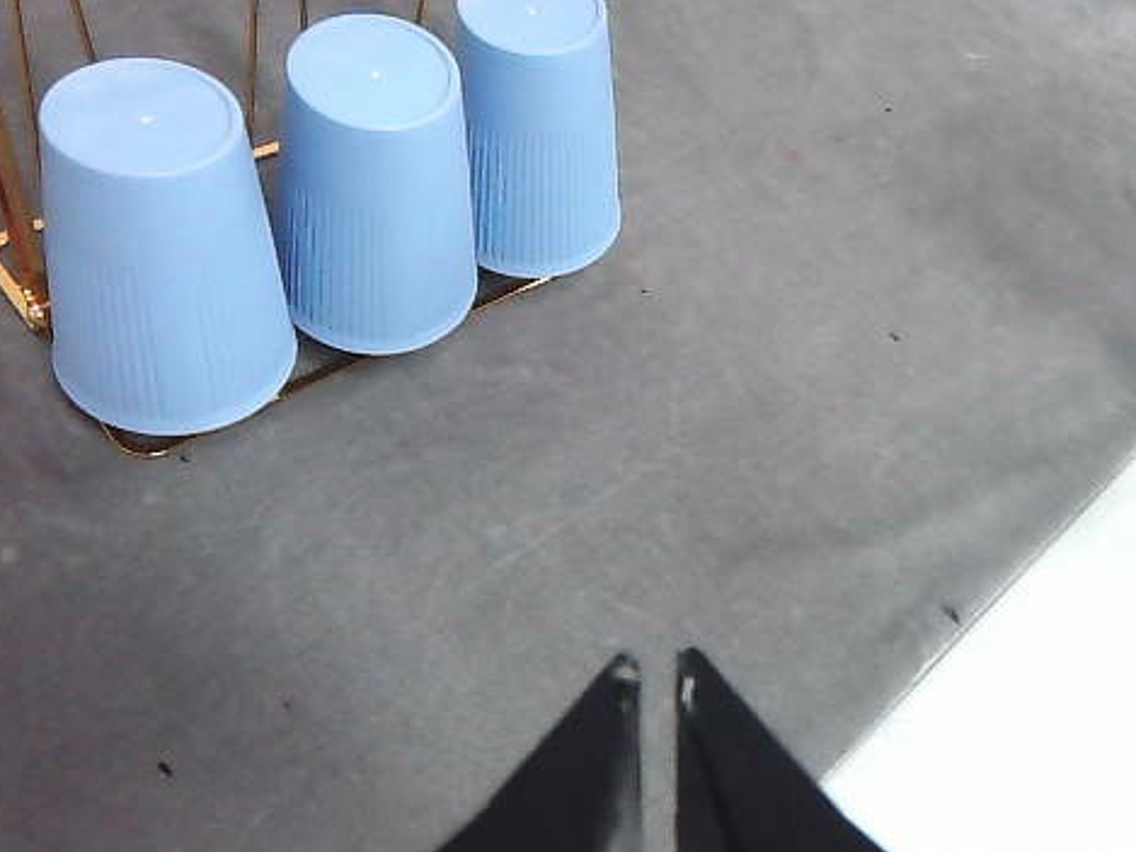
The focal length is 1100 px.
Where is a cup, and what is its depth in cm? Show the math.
Position in the image: (175, 342)
Endpoints: (150, 58), (180, 432)
Apparent span = √((180 − 150)² + (432 − 58)²) = 375 px
Real span ≈ 12.5 cm
Depth = focal length × real span / apparent span = 1100 × 12.5 / 375 = 36.7 cm
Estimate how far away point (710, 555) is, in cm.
47.7
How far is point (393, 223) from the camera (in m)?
0.39
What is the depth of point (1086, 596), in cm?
51.7
